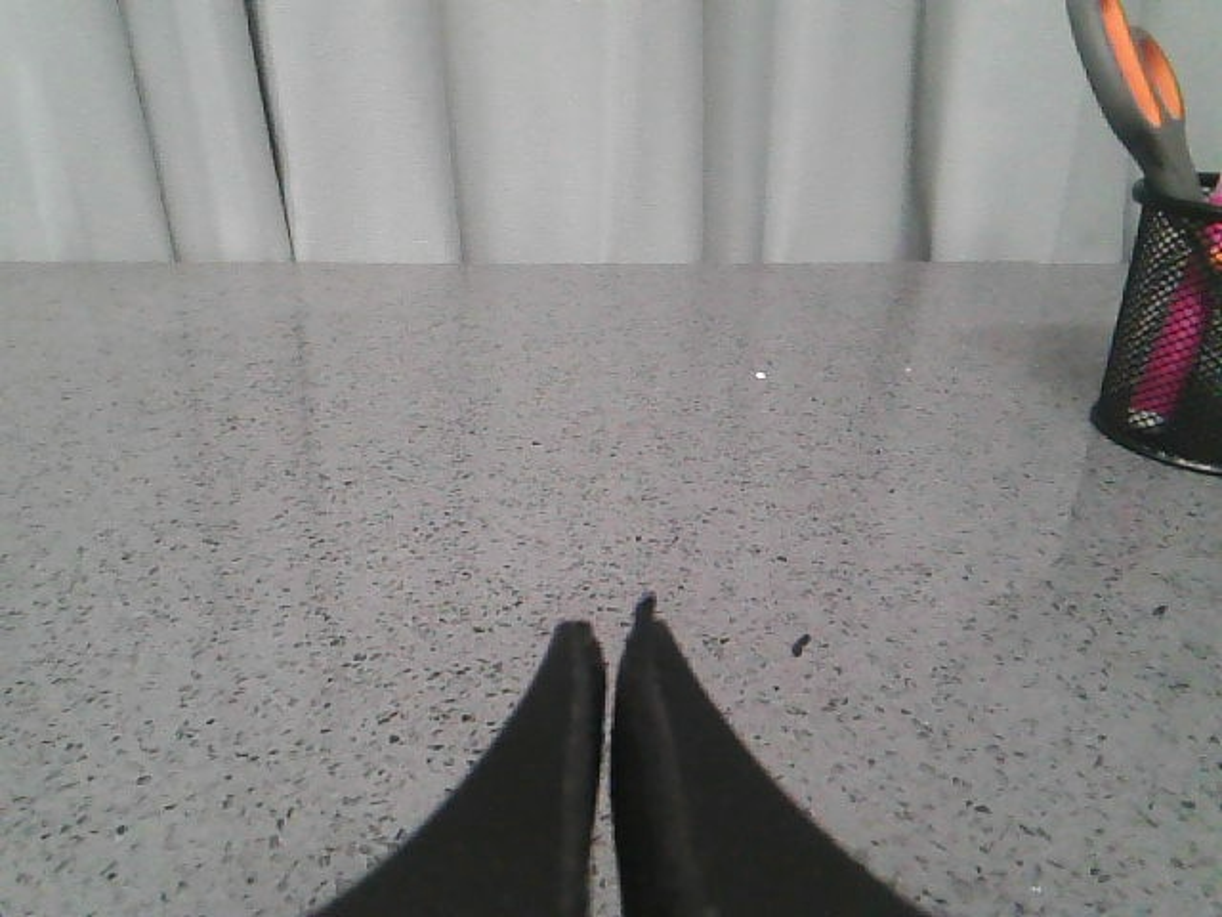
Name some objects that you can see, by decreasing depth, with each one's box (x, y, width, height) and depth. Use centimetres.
- black mesh pen holder: [1092, 181, 130, 293], 36.5 cm
- pink pen: [1128, 180, 94, 252], 35.7 cm

